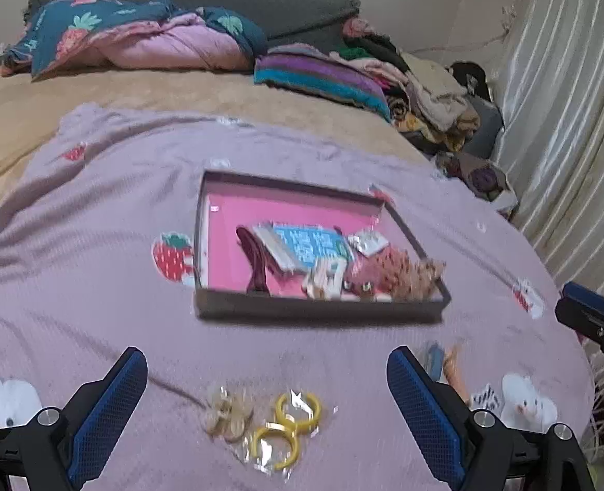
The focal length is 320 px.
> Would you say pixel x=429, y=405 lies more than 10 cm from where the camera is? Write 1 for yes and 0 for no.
0
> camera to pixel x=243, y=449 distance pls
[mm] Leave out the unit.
203
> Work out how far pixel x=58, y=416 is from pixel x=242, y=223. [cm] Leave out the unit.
36.7
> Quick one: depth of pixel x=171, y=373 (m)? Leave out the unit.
0.229
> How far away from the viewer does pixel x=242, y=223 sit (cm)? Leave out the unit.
41.4
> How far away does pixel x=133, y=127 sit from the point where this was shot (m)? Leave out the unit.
0.509
